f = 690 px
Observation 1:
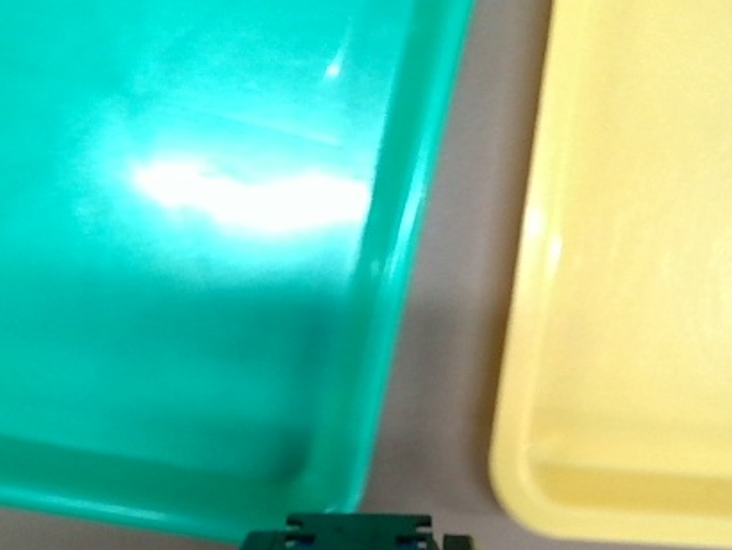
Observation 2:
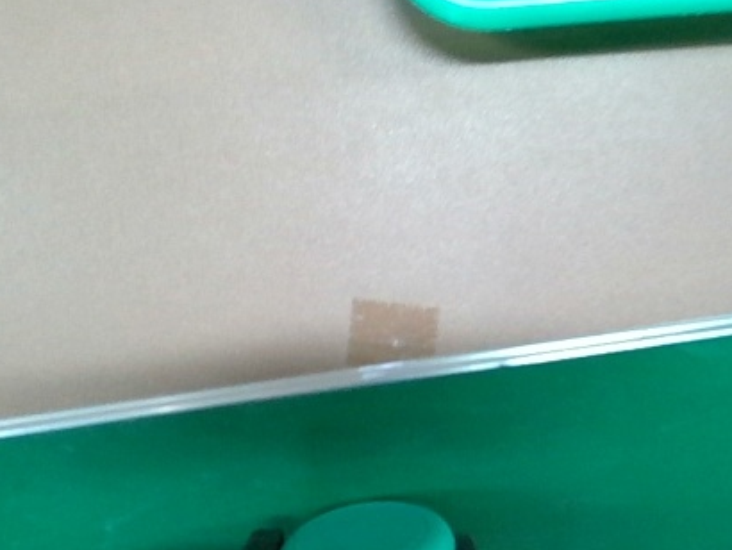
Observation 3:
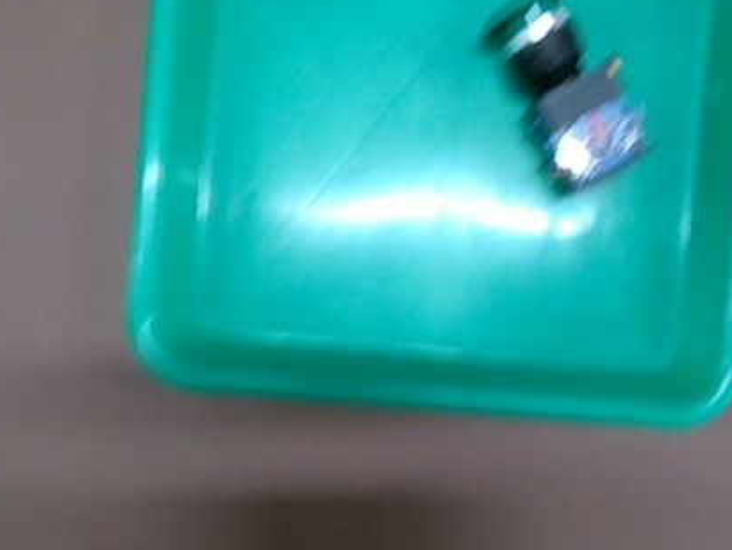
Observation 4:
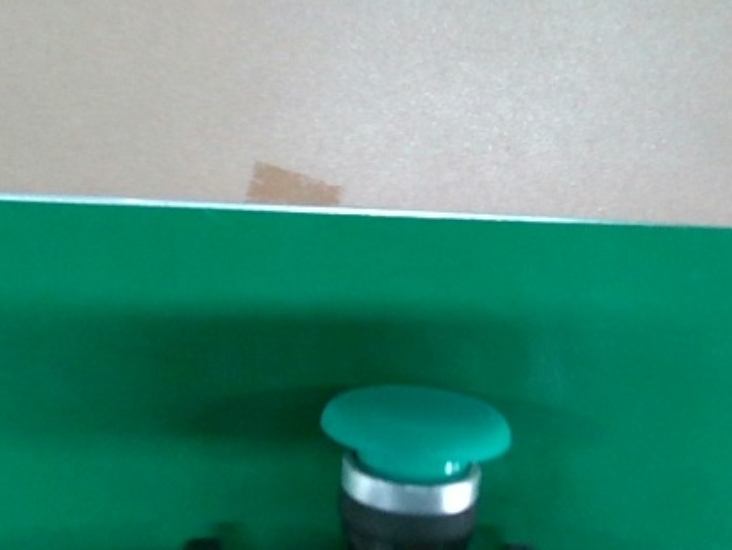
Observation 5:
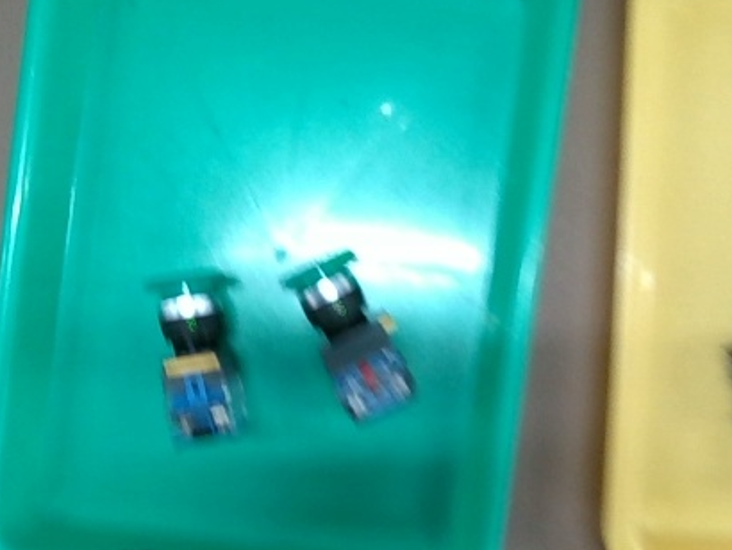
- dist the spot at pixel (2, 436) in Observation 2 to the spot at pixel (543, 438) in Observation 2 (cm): 13
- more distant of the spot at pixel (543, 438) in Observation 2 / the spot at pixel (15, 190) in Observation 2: spot at pixel (15, 190) in Observation 2
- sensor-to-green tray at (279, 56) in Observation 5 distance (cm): 36
